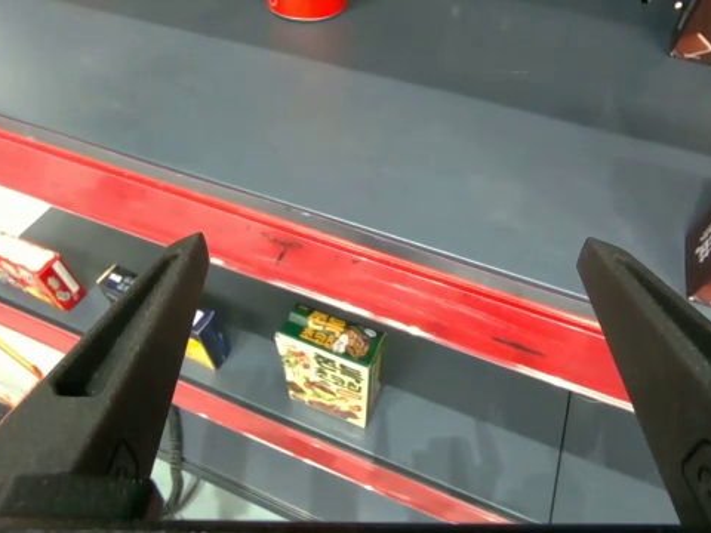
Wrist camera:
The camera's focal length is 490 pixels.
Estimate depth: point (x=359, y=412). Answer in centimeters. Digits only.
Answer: 57.9
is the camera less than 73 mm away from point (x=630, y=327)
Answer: Nope.
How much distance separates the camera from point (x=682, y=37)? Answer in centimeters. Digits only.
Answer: 36.1
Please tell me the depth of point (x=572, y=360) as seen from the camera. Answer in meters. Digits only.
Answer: 0.255
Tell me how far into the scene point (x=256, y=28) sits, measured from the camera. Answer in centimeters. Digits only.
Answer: 39.0
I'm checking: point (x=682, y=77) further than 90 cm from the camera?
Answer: Nope.
